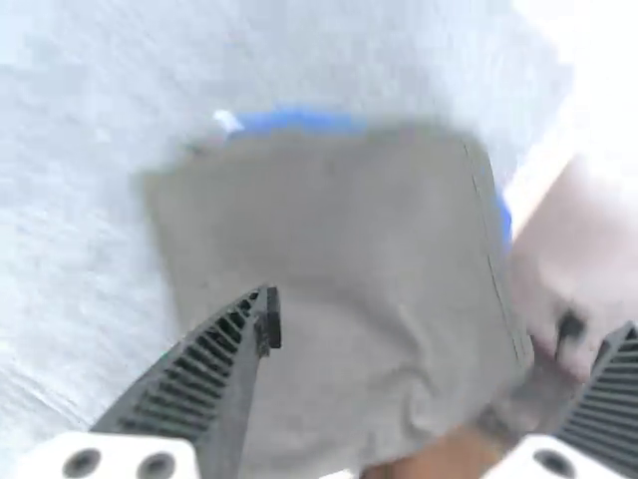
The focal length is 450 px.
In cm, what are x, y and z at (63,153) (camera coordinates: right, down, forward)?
(-15.9, -5.1, 28.8)

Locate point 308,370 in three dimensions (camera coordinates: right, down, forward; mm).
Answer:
(-3, 87, 288)

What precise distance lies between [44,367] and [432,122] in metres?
0.30

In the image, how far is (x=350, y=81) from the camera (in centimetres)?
30.7

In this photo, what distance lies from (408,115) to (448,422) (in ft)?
0.68

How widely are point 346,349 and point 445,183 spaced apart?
0.14m

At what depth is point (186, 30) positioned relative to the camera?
295 millimetres

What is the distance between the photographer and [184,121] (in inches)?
11.60

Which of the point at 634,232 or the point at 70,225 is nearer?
the point at 70,225

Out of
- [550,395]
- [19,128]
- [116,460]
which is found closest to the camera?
[116,460]

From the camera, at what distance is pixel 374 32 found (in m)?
0.31

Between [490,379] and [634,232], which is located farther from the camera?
[634,232]

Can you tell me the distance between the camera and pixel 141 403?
0.09 m

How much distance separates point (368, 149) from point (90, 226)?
0.19 meters

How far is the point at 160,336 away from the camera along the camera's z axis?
29.1 centimetres

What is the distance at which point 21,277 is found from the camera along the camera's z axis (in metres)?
0.28

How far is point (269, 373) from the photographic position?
0.29m
